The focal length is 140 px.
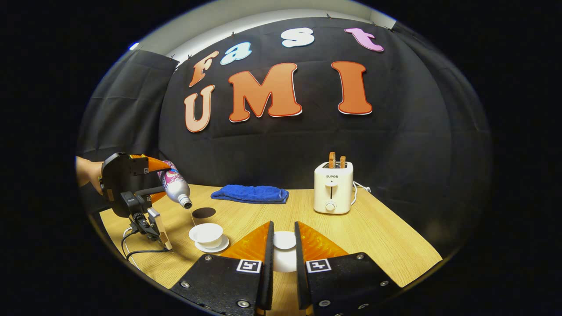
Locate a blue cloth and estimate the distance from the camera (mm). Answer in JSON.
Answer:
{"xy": [250, 194], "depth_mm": 590}

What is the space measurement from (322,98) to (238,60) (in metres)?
0.582

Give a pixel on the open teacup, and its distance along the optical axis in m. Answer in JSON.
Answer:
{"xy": [206, 233], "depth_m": 0.242}

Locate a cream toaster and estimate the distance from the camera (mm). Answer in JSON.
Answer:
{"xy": [333, 188], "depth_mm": 379}

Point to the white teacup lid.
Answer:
[284, 241]

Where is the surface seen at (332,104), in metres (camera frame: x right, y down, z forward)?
(0.205, -0.264, 0.506)

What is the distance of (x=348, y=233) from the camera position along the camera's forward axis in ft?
0.921

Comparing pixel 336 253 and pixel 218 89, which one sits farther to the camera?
pixel 218 89

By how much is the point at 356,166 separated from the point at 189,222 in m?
0.701

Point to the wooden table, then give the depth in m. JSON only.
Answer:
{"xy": [377, 236], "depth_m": 0.231}

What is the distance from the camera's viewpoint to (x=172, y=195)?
0.262 metres

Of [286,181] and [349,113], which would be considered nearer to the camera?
[349,113]

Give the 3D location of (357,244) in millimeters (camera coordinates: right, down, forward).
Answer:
(169, 211, 229)

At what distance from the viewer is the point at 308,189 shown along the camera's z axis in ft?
2.187

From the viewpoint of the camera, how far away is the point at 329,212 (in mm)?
395

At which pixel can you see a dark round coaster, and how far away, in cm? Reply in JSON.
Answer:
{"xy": [203, 213], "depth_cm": 43.5}

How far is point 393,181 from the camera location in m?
0.481

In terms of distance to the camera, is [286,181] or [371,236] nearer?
[371,236]

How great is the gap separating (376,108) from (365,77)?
160 mm

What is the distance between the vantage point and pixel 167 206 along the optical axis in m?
0.451

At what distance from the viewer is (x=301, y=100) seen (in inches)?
21.38

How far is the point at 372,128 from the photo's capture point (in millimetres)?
473

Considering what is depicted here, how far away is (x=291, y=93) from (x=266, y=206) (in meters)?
0.545
